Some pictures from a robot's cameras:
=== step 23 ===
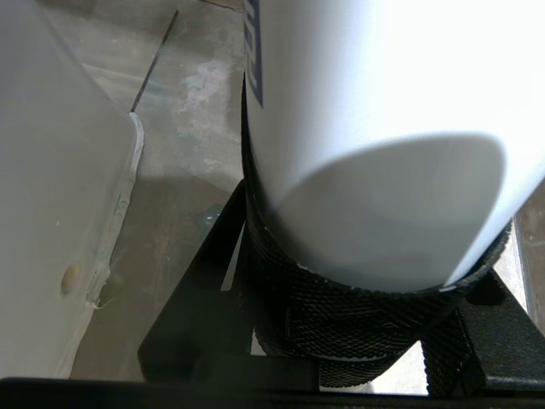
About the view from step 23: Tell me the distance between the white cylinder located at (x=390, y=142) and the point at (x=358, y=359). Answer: 5.9 cm
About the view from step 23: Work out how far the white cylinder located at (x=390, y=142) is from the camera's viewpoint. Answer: 5.0 cm
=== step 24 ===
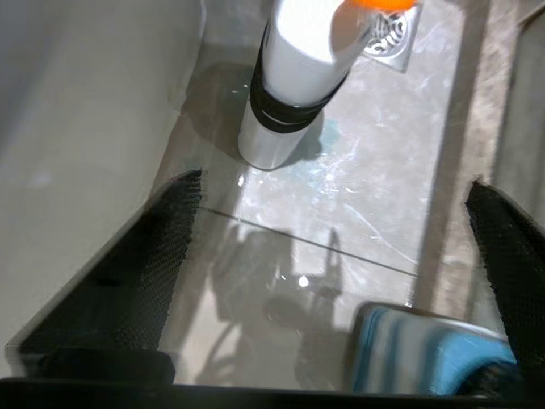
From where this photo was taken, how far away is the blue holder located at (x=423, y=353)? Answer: 24.4 cm
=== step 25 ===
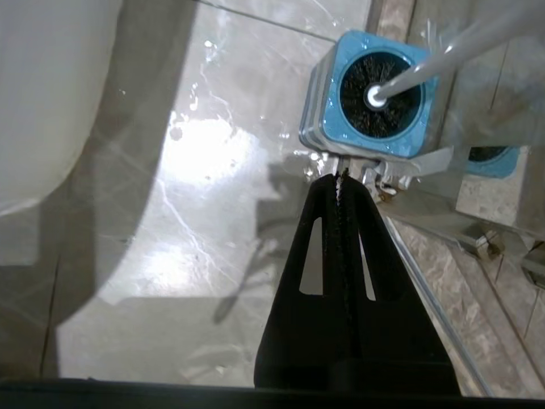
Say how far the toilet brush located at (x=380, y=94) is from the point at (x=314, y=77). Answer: 11.6 cm
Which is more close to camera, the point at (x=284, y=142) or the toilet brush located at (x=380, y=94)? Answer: The toilet brush located at (x=380, y=94)
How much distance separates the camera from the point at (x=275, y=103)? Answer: 49.5 cm
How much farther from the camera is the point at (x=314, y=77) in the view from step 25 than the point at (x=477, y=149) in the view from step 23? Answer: 37.0 cm
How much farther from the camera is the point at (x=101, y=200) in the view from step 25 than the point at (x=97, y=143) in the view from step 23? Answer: 25.8 cm
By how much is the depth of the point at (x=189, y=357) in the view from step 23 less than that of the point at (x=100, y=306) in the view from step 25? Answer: 44.1 cm
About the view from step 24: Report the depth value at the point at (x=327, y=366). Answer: 38.6 cm
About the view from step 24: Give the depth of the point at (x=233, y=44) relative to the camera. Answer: 42.4 cm
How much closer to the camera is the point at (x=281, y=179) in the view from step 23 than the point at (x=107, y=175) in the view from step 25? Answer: 42.5 cm
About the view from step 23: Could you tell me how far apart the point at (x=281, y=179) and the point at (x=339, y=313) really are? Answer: 3.0 cm
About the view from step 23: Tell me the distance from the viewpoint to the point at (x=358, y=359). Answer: 8.6 cm
